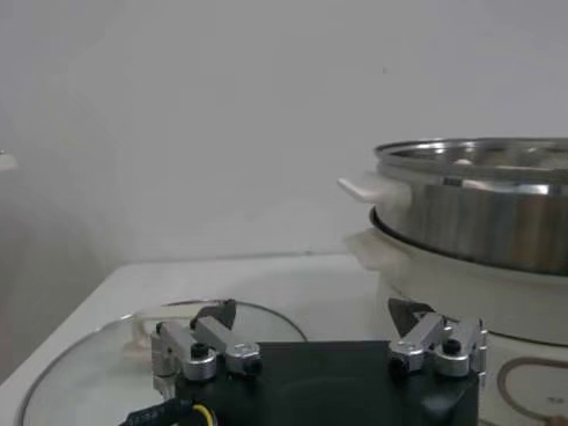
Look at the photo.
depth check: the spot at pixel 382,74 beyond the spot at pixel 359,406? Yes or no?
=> Yes.
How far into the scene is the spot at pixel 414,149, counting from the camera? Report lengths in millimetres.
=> Around 463mm.
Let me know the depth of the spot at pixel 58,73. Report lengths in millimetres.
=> Around 613mm.
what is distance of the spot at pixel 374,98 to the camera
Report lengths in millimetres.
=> Around 642mm.
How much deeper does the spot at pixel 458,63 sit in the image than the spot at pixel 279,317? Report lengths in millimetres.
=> Around 142mm.
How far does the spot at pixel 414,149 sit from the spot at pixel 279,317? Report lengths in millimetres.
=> Around 271mm.
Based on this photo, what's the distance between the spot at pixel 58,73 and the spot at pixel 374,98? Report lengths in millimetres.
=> Around 515mm.
